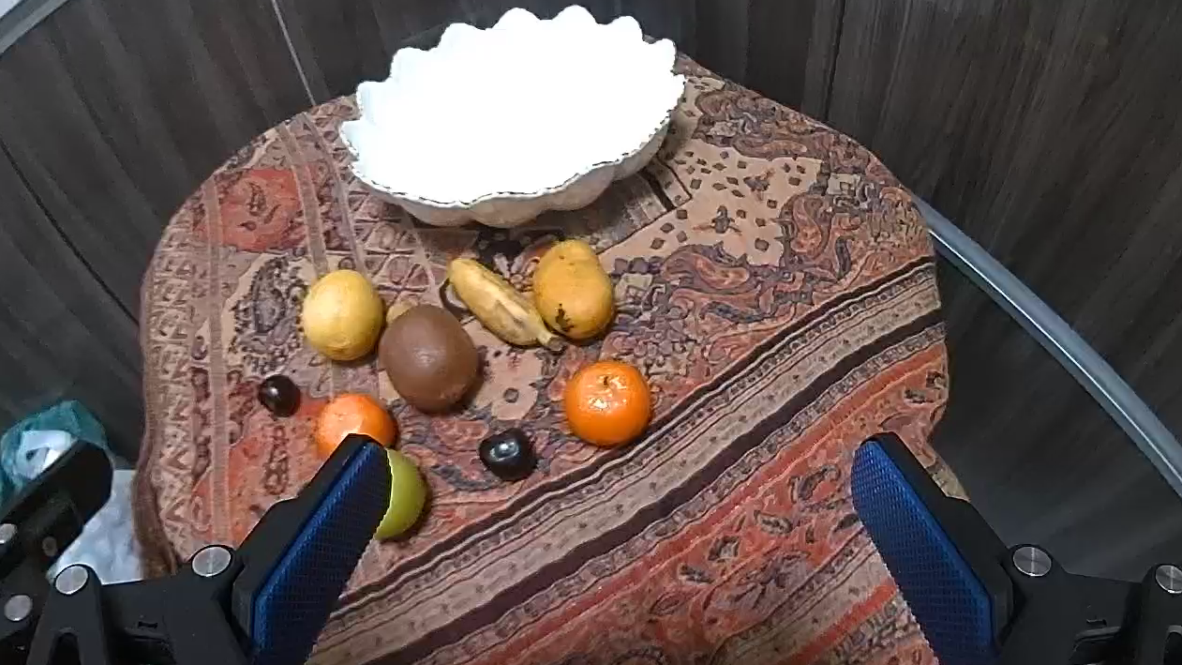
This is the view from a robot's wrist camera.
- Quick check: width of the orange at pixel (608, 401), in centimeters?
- 4.7 cm.
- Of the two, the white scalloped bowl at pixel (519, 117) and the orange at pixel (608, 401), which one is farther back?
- The white scalloped bowl.
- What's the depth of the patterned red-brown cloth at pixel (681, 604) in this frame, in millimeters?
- 258 mm.
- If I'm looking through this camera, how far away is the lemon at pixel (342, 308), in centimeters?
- 33.3 cm.
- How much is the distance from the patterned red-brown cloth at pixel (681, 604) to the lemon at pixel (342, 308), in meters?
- 0.262 m.
